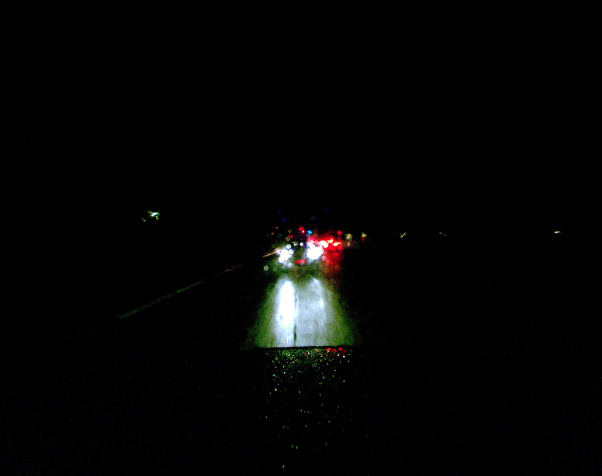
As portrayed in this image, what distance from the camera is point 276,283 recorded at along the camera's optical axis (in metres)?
8.38

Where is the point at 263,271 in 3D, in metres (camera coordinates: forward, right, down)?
(11.85, -2.18, 1.74)

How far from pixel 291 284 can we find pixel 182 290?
3.78 metres

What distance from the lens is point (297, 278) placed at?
9.50 m

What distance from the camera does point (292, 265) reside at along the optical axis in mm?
10634

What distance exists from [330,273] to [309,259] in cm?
166

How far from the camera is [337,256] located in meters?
20.0

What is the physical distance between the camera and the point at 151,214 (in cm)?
3342

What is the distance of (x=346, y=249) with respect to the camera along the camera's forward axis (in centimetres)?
3134

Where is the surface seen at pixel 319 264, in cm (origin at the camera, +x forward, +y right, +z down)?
(1405, 116, 160)

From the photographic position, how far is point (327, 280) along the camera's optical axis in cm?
868

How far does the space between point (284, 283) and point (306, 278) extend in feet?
4.39

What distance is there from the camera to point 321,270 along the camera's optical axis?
37.1ft

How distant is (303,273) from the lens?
10526 millimetres

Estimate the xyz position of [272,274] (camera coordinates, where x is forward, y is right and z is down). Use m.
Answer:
(10.60, -1.51, 1.71)

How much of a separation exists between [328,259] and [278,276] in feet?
24.9
